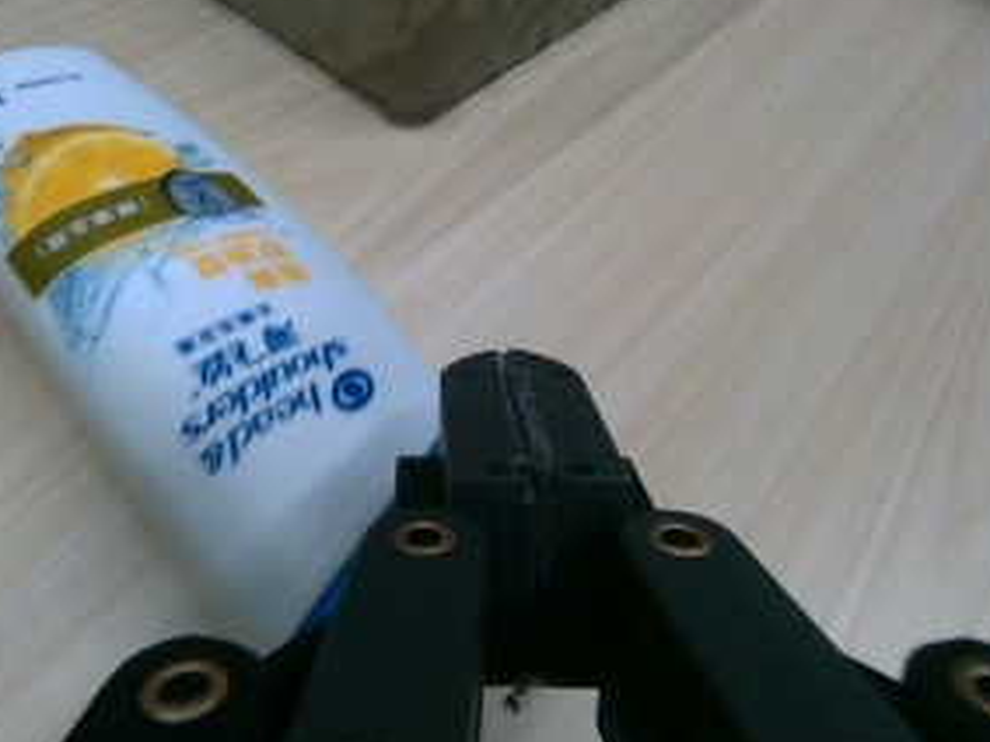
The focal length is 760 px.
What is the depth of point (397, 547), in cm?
6.9
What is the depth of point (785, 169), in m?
0.232
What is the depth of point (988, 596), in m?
0.160
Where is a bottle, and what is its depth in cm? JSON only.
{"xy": [250, 383], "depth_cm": 12.6}
